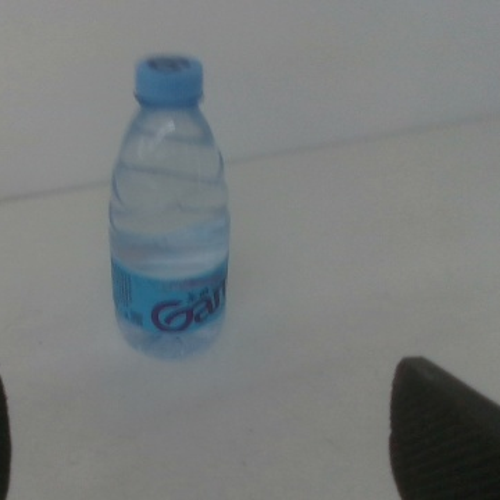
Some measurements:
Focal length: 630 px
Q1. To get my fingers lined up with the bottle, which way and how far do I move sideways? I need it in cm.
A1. left by 0.7 cm

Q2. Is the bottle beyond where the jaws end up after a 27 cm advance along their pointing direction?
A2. no

